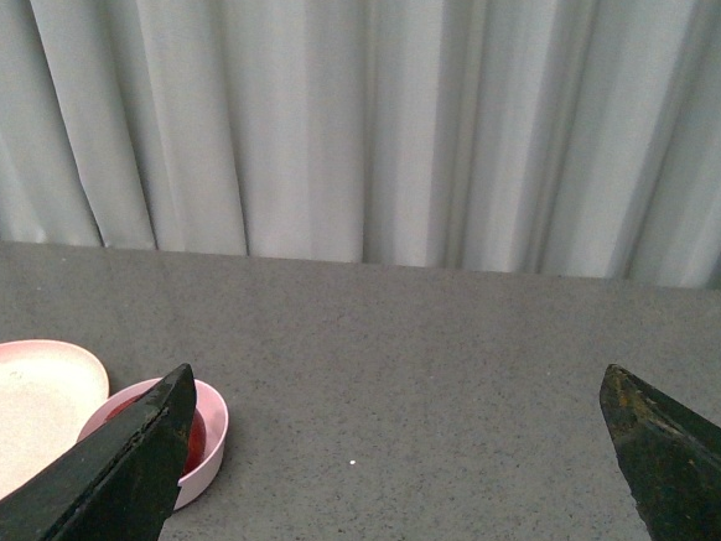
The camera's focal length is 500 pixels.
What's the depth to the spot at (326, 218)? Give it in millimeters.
691 millimeters
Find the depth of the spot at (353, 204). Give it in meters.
0.689 meters
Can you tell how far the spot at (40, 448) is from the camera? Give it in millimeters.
435 millimeters
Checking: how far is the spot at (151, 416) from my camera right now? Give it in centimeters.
8.0 centimeters
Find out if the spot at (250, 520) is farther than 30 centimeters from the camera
yes
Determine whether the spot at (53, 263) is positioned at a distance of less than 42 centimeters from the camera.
no
